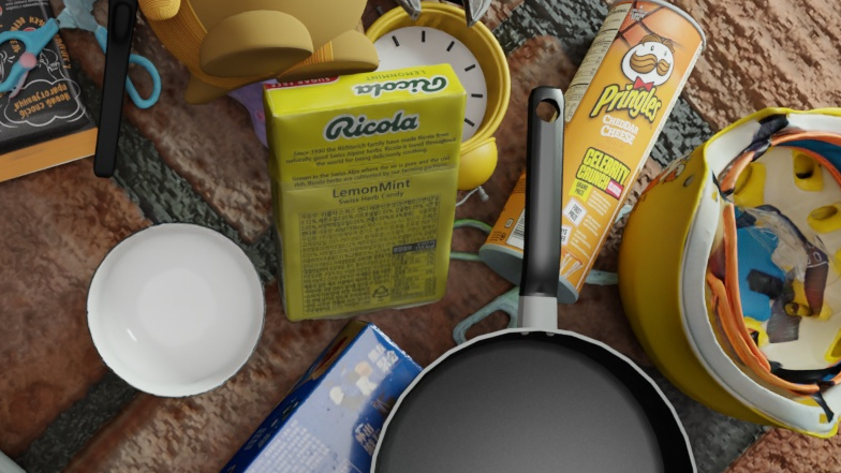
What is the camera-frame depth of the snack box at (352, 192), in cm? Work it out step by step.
Edges: (365, 72), (363, 313)
Actual size parallel to the image plane ≈ 15.9 cm
Apparent size = √((365 − 363)² + (313 − 72)²) = 241 px
Focal length ≈ 980 px
Distance = focal length × actual size / apparent size = 980 × 15.9 / 241 = 64.7 cm
